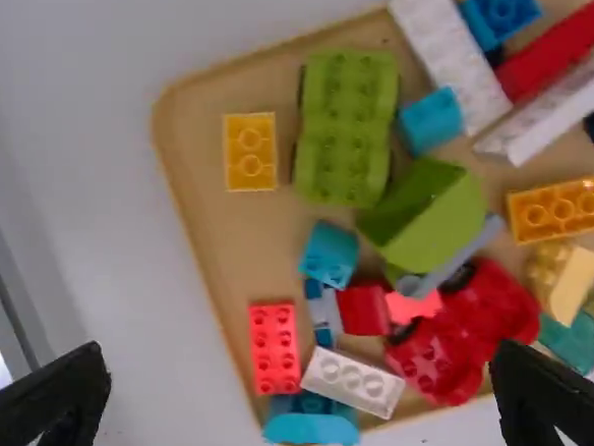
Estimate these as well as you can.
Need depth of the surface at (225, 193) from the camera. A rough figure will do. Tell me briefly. 276 millimeters.
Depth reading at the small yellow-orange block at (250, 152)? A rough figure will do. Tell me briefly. 247 millimeters.
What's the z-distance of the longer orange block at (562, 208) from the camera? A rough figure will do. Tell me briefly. Roughly 241 millimeters from the viewpoint.
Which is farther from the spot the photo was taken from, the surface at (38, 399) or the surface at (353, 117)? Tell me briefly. The surface at (353, 117) is the more distant one.
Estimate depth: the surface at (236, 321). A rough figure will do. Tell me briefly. Somewhere near 282 millimeters.
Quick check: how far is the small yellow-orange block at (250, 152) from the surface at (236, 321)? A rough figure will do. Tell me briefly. Around 119 millimeters.
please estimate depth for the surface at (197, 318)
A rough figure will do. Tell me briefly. The surface at (197, 318) sits about 286 millimeters away.
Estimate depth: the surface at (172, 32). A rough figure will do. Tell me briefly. 269 millimeters from the camera.
